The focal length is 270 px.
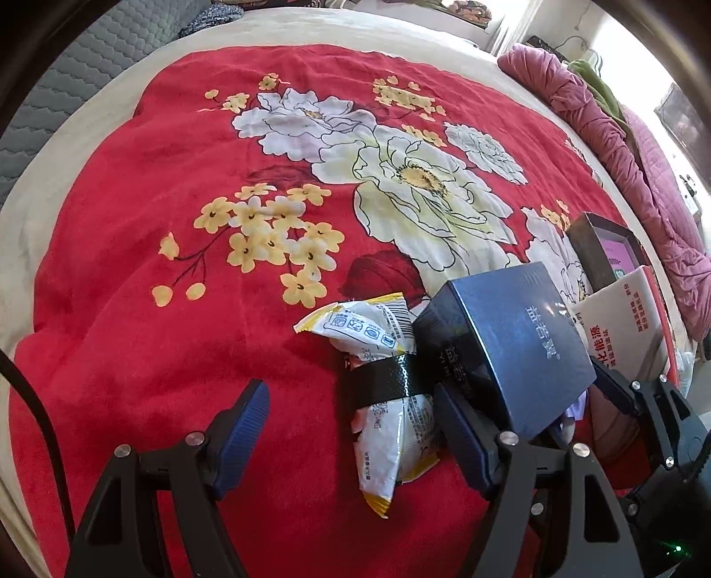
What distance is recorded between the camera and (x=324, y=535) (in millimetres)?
103

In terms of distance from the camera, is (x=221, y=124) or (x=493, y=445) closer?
(x=493, y=445)

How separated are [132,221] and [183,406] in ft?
0.42

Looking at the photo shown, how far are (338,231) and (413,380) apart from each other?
10.1 centimetres

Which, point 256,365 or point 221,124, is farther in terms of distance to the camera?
point 221,124

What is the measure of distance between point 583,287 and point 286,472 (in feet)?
0.99

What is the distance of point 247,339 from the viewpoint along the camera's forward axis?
0.427ft

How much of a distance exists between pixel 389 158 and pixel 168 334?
8.42 inches

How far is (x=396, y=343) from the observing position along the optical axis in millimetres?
123

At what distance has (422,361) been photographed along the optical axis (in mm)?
124

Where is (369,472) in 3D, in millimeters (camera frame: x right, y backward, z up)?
(8, -106, -71)

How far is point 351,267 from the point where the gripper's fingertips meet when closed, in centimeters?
6.6

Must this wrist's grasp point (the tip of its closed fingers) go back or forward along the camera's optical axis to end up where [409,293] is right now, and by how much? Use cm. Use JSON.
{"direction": "forward", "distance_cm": 3.0}

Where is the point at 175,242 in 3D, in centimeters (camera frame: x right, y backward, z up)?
(-10.8, -13.7, 4.2)

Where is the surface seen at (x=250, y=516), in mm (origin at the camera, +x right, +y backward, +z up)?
(-50, -99, -101)

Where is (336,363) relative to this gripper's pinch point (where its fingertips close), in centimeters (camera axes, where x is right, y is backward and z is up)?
(-0.8, -0.6, 0.8)

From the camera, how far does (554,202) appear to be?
0.841 ft

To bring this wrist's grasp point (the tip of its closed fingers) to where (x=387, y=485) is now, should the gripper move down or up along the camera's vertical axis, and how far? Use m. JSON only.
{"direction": "down", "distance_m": 0.041}

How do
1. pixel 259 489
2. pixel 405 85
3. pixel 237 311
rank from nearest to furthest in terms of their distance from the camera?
pixel 259 489 → pixel 237 311 → pixel 405 85

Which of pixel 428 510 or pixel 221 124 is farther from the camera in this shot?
pixel 221 124

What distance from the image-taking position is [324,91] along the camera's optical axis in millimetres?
245

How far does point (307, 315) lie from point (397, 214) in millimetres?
96

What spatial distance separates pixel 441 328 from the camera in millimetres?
116

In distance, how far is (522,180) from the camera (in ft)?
0.83

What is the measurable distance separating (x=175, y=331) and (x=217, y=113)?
238mm

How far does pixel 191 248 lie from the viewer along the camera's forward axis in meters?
0.14

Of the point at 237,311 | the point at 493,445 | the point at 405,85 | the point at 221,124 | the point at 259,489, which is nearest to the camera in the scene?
the point at 493,445
